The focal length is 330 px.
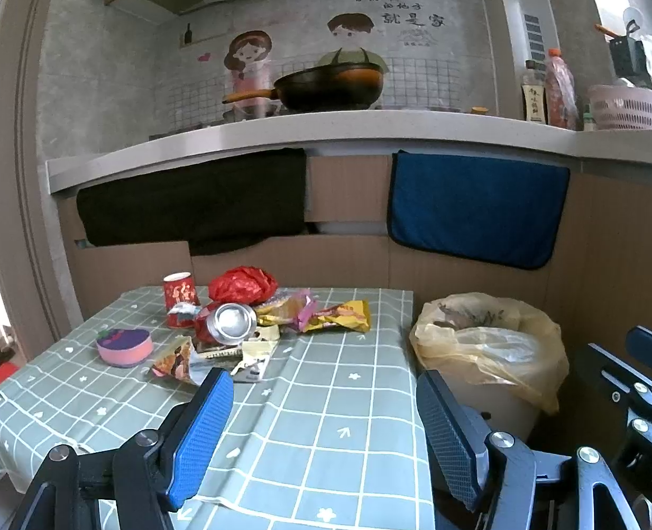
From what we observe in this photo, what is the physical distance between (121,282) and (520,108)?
1252mm

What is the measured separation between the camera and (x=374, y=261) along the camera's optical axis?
2.080 feet

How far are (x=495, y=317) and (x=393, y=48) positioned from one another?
98.7 cm

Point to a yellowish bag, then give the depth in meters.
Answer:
[486,346], 0.350 meters

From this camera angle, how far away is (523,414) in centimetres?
33.7

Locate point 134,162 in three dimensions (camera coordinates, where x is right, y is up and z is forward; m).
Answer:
(-0.434, 0.241, 0.623)

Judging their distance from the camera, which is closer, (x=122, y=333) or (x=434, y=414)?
(x=434, y=414)

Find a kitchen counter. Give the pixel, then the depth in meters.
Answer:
(375, 132), 0.538 meters

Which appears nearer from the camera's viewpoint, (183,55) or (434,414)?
(434,414)

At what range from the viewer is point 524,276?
0.59 m

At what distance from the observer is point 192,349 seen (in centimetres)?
34.2

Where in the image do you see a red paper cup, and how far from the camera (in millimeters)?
[178, 293], 488 millimeters

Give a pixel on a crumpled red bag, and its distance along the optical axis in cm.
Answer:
[241, 284], 48.0 cm

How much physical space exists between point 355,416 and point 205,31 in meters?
1.42

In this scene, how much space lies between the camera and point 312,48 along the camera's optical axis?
100.2cm

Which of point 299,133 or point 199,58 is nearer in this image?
point 299,133

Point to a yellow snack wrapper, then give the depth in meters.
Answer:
(342, 317), 0.482 meters

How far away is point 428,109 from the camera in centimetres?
101.4

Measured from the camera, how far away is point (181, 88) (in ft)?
3.62

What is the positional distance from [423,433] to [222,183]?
0.56m

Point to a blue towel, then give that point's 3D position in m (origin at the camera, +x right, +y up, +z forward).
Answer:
[476, 209], at (0.284, 0.109, 0.565)

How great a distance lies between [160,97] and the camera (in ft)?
3.68

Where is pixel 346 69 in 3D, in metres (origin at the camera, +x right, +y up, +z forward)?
(0.049, 0.470, 0.679)
